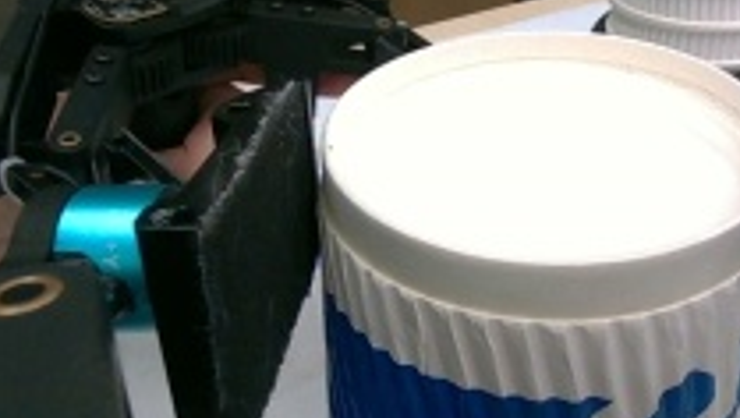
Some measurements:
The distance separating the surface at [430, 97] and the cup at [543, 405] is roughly 4.8 centimeters.
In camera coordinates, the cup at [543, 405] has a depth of 8.0 centimeters.
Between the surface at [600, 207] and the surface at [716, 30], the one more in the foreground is the surface at [600, 207].
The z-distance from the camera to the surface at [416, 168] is 9.2 centimeters.
